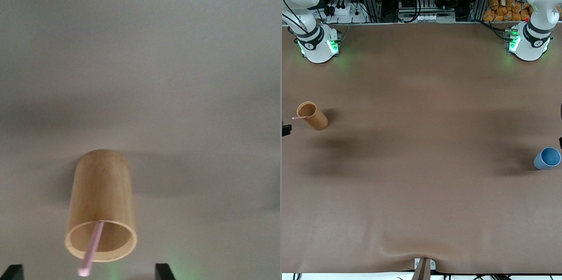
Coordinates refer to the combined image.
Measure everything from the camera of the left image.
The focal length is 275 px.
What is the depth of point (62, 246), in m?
0.532
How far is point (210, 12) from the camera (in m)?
0.273
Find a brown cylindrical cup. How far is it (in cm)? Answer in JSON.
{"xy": [100, 206], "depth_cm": 30.2}
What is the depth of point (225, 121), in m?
0.352
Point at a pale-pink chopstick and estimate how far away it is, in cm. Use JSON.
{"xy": [91, 252], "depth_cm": 24.8}
